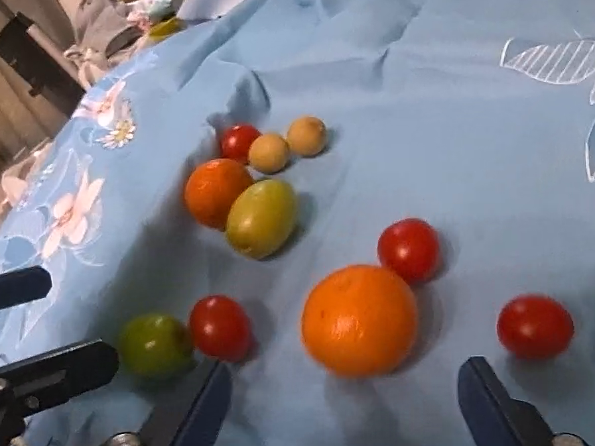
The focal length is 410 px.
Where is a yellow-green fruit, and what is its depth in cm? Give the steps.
Location: (259, 224)
Edge pixels: (249, 256), (275, 179)
Apparent size = sqrt((275 - 249)**2 + (256 - 179)**2) = 81 px
Actual size ~ 4.3 cm
Distance from the camera = focal length * actual size / apparent size = 410 * 4.3 / 81 = 21.8 cm
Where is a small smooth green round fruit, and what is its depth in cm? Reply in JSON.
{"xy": [152, 344], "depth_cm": 17.2}
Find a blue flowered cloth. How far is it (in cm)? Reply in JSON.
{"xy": [528, 95], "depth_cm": 23.2}
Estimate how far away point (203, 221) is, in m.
0.23
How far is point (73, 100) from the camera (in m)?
1.10
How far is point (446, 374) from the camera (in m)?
0.16
